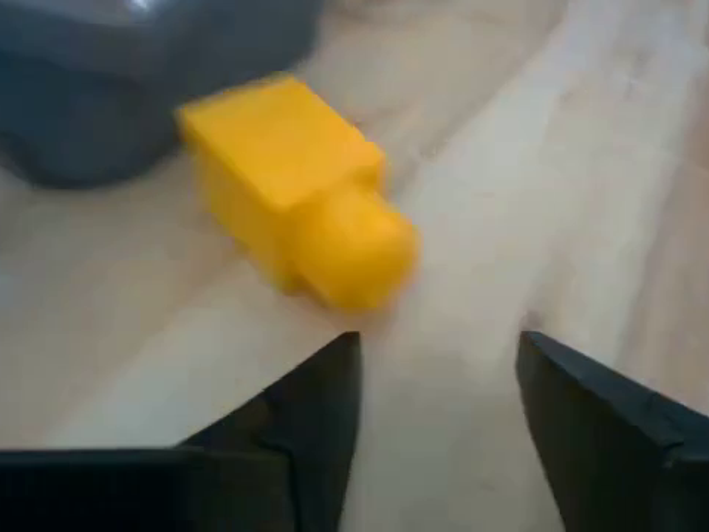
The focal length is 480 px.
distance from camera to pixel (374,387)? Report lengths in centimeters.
The camera is 11.3 cm from pixel (374,387).
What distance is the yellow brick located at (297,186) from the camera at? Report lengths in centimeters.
The yellow brick located at (297,186) sits about 10.5 cm away.
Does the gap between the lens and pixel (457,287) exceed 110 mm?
yes
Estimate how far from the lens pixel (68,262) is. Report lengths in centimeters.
I'd estimate 12.8 cm.
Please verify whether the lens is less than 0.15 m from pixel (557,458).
yes
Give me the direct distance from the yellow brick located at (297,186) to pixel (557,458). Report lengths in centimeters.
They're about 7.5 cm apart.
